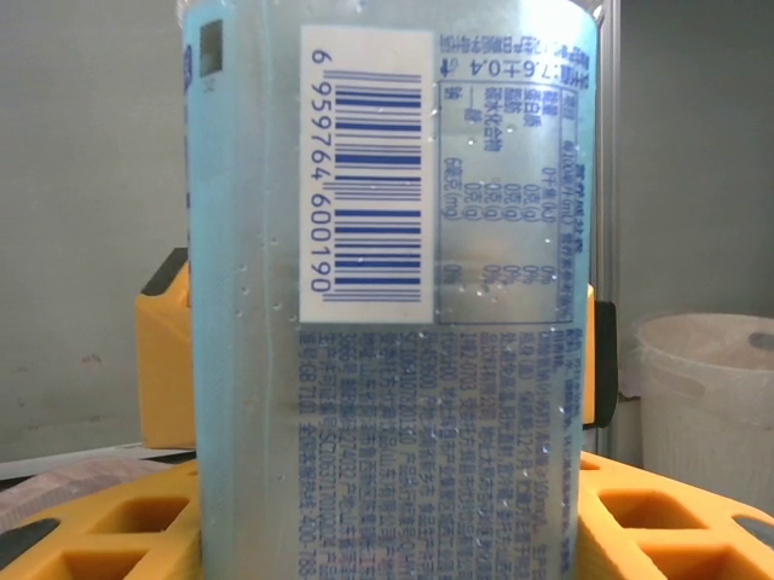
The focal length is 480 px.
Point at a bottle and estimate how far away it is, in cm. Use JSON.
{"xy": [391, 154], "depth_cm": 5.3}
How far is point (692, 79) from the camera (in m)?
0.765
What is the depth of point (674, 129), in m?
0.778
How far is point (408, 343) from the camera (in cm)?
5.4
